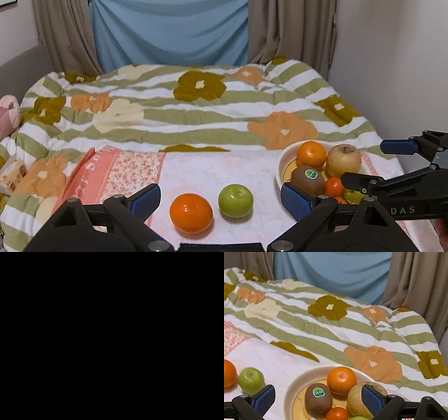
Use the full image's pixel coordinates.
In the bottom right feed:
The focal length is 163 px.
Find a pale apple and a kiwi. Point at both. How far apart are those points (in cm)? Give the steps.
Pale apple: pixel (356, 400), depth ≈ 25.1 cm
Kiwi: pixel (318, 399), depth ≈ 26.4 cm
Difference across the image ≈ 6.2 cm
Depth difference = 26.4 - 25.1 = 1.3 cm
Total distance = √(difference across the image² + depth difference²) = √(6.2² + 1.3²) = 6.3 cm
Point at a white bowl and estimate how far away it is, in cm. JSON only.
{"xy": [293, 389], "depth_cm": 30.0}
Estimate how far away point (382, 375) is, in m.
0.63
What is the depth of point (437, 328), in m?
1.10
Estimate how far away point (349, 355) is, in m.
0.70
